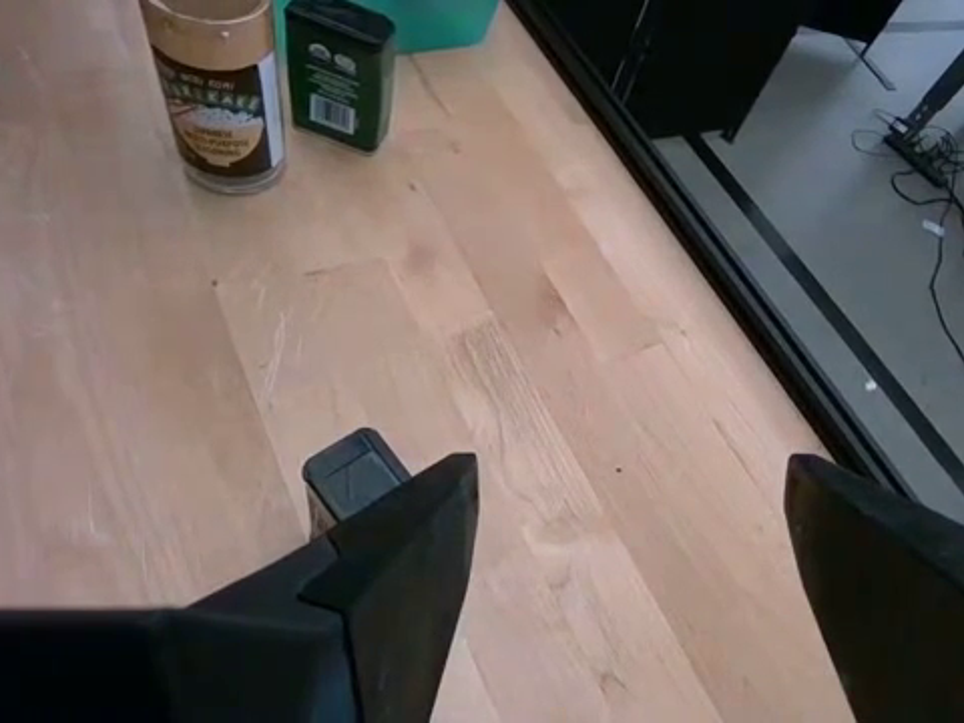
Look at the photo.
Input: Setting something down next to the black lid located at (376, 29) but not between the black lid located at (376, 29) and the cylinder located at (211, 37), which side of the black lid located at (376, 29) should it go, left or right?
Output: right
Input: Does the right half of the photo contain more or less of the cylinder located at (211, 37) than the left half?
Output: less
